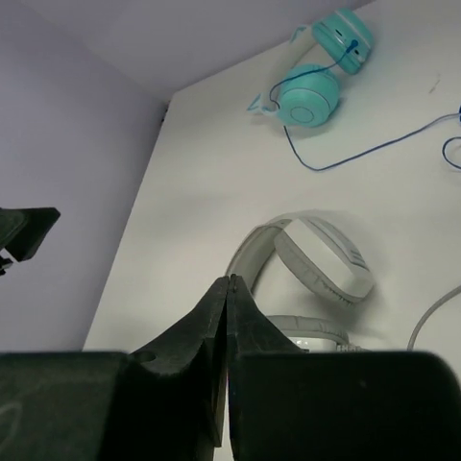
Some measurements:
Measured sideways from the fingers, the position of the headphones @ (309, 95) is 9.1 cm right.
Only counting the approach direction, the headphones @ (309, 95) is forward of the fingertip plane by 36.5 cm.
